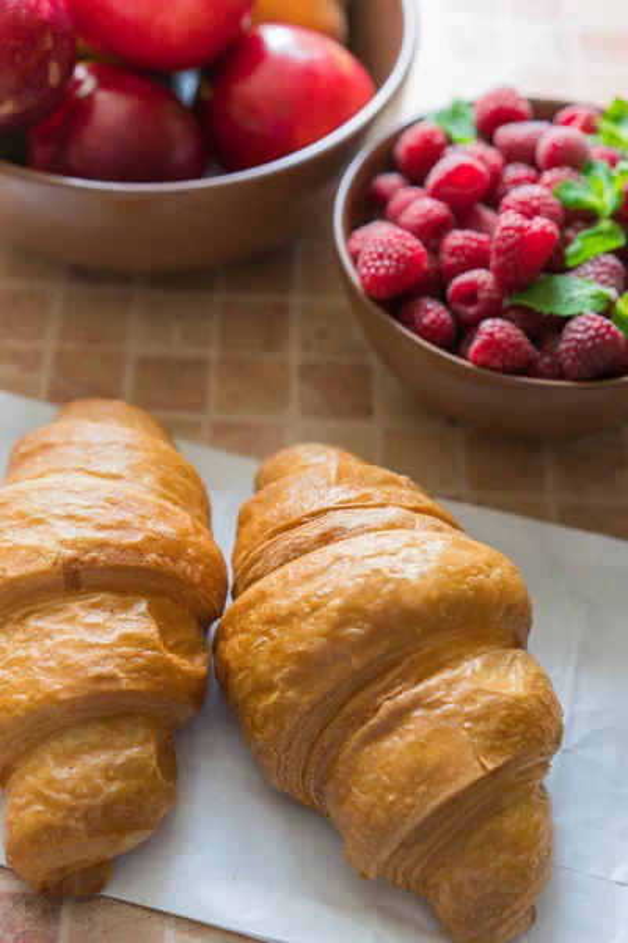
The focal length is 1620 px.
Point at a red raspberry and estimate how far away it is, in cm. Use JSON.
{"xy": [522, 249], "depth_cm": 49.7}
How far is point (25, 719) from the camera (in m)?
0.435
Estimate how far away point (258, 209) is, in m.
0.555
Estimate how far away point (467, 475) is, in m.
0.548
